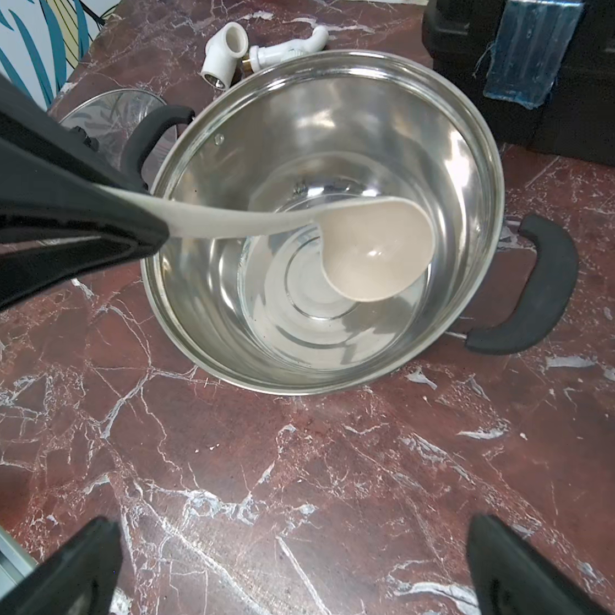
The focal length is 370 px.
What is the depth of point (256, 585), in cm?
30.6
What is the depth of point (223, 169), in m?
0.341
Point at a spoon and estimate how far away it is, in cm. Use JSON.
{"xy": [376, 233], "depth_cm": 28.1}
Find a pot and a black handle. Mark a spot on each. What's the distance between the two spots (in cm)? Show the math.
Pot: pixel (339, 125), depth ~ 32.7 cm
Black handle: pixel (534, 317), depth ~ 19.8 cm
Gap across the image ~ 18.1 cm
Depth gap = 32.7 - 19.8 = 12.9 cm
Straight-line distance = sqrt(gap across the image**2 + depth gap**2) = sqrt(18.1**2 + 12.9**2) = 22.2 cm
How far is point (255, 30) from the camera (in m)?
0.512
